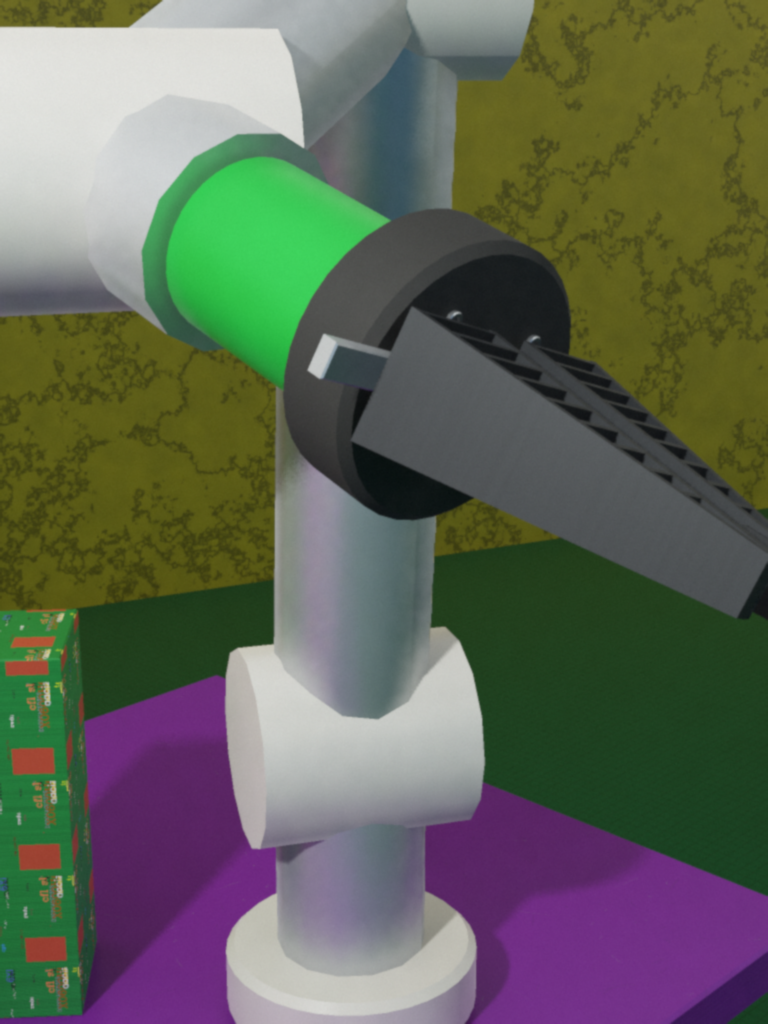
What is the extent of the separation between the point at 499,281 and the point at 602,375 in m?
0.046

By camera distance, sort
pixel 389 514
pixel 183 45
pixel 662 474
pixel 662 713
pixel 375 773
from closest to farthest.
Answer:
1. pixel 662 474
2. pixel 389 514
3. pixel 183 45
4. pixel 375 773
5. pixel 662 713

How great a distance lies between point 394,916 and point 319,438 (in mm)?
397

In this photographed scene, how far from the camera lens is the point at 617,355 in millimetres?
3836

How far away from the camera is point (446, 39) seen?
603 mm

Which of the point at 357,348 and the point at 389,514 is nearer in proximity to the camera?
the point at 357,348

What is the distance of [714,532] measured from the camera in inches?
13.98

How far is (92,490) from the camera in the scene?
3.349m

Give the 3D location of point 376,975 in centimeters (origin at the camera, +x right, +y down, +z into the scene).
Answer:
(-0.4, 22.1, 75.3)

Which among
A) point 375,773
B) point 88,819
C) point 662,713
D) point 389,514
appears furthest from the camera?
point 662,713

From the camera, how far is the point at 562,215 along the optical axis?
12.050ft

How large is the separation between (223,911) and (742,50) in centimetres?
332.1

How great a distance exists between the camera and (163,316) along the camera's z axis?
0.490 m

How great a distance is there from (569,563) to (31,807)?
9.882ft

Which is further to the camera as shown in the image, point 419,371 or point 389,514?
point 389,514

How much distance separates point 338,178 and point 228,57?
0.116 m

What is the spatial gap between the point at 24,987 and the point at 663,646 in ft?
8.236

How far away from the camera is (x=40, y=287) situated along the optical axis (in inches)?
20.11

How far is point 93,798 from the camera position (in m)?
1.013

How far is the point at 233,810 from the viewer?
3.269ft

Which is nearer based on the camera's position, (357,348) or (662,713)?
(357,348)

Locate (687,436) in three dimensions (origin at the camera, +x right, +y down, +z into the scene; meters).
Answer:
(0.768, -0.191, 3.987)

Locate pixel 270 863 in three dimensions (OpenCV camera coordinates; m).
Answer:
(-0.067, 0.207, 0.930)
